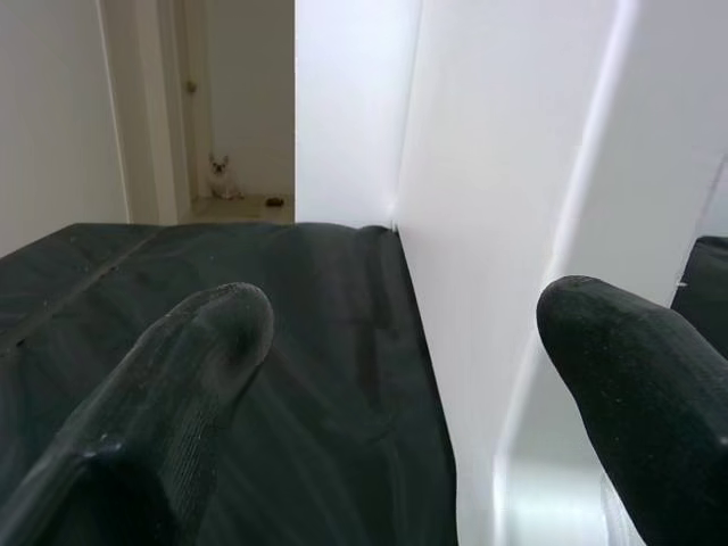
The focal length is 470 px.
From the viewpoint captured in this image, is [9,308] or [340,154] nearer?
[9,308]

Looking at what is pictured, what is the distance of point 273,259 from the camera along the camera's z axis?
0.460m

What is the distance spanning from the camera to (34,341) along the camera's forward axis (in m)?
0.278

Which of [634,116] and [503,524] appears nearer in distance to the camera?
[634,116]

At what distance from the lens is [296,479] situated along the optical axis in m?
0.197

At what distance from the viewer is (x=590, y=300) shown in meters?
0.086

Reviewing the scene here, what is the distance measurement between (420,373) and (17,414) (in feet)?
0.685

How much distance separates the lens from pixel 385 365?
289 millimetres

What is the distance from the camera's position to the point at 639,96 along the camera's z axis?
11.9 cm

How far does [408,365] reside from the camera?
0.291 metres

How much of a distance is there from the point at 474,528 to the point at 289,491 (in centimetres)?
7.5

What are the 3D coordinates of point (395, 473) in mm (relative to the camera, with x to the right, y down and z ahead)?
(12, 89, 206)

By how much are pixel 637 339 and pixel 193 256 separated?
1.424 feet

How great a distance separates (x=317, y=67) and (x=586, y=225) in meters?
0.492

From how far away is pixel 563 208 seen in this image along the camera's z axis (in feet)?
0.440

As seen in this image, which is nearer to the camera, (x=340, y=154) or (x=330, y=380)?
(x=330, y=380)

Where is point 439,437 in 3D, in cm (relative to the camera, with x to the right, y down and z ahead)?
(3.5, 8.1, 23.0)
